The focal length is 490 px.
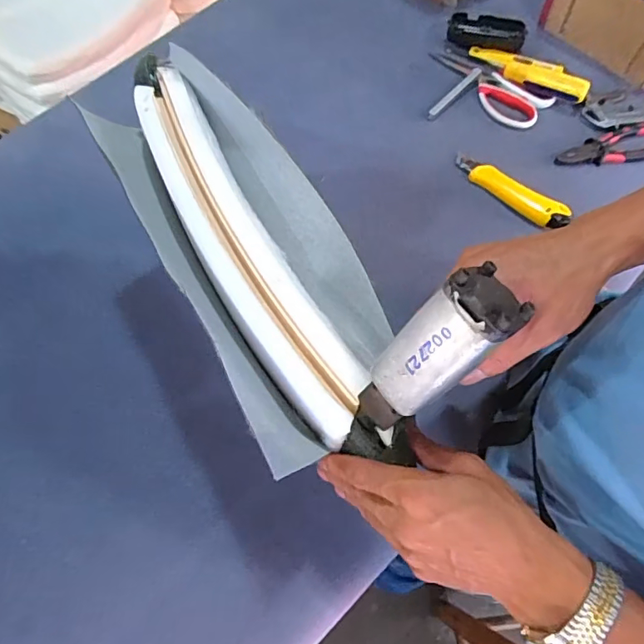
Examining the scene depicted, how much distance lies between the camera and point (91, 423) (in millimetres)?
527

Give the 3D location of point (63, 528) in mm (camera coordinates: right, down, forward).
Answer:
(-258, 207, 491)

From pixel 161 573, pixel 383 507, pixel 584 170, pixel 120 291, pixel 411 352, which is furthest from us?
pixel 584 170

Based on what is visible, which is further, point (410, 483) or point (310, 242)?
point (310, 242)

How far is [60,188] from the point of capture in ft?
2.19

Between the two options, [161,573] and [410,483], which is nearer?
[410,483]

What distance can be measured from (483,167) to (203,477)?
20.23 inches

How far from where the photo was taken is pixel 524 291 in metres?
0.29

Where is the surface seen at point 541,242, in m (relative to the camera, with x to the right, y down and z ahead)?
(0.134, -0.048, 0.303)

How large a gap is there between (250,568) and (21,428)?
288 millimetres

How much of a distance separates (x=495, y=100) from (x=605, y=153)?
0.540 ft

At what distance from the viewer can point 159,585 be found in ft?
1.54

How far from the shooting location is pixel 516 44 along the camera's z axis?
28.26 inches

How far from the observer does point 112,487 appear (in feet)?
1.66

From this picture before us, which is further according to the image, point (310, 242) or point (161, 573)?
point (161, 573)

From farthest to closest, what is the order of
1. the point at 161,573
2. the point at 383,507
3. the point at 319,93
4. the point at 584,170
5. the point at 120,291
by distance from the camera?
the point at 319,93, the point at 584,170, the point at 120,291, the point at 161,573, the point at 383,507

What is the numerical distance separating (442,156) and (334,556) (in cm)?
51.7

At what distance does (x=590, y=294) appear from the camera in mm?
298

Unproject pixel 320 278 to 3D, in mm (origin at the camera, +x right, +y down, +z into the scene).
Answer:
(-1, -35, 398)

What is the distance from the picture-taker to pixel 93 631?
0.46 metres

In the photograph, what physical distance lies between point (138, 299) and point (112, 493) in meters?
0.21

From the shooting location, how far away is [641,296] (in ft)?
1.06

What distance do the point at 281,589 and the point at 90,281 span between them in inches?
16.35
